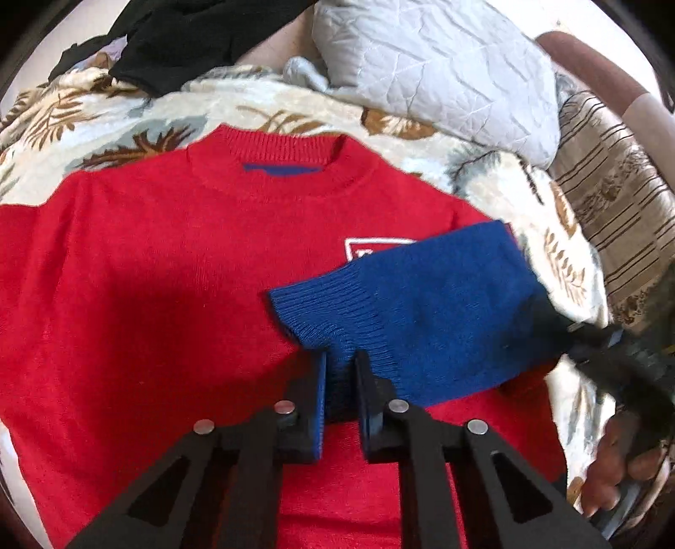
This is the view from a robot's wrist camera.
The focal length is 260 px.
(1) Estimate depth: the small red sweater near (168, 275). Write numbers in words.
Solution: Eleven centimetres.
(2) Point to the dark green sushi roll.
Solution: No dark green sushi roll in this image.
